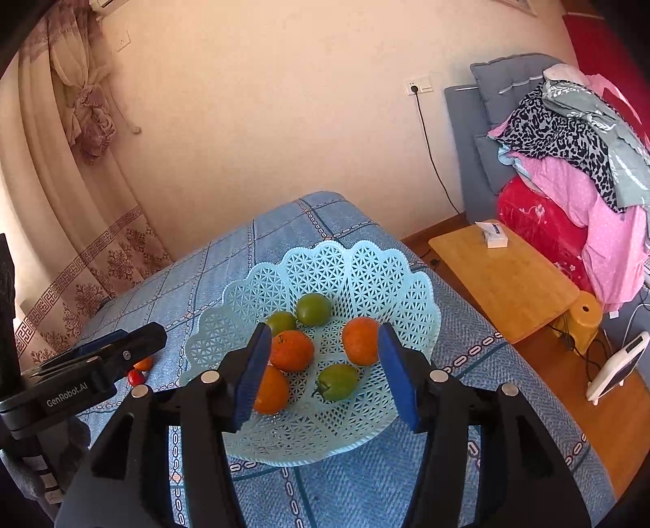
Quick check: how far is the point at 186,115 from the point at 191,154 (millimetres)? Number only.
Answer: 193
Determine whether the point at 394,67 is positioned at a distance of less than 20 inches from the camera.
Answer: No
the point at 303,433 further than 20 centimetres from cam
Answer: No
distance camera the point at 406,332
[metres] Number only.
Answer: 0.180
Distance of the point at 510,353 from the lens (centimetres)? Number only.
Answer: 15.1
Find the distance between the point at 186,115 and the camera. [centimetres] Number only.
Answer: 85.6
